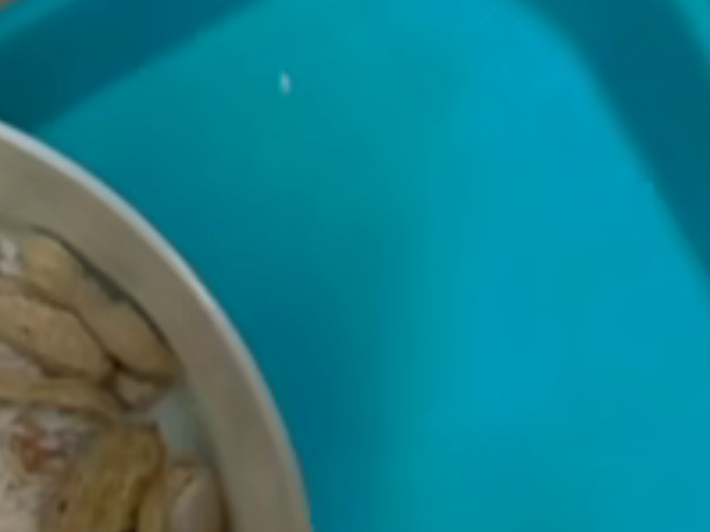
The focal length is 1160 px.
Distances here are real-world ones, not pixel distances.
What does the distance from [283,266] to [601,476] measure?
0.055m

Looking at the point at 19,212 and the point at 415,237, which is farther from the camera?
the point at 415,237

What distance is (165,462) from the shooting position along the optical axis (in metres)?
0.151

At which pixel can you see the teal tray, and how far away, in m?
(661, 373), 0.173 m

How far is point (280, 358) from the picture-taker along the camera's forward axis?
170 mm

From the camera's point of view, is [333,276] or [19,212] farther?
[333,276]

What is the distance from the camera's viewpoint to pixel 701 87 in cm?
17.1

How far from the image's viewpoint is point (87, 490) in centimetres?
15.3

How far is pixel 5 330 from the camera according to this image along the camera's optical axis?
15.3cm

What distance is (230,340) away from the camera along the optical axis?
0.124 m

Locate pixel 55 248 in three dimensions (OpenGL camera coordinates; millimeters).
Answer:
(-39, 2, -148)

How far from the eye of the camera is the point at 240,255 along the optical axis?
17.1 cm

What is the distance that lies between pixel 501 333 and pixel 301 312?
2.9cm

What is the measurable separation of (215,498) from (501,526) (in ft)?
0.151

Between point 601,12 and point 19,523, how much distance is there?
10.9cm

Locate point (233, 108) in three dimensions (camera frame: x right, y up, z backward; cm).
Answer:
(-1.8, 2.3, -17.2)

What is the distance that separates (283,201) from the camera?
17.2cm
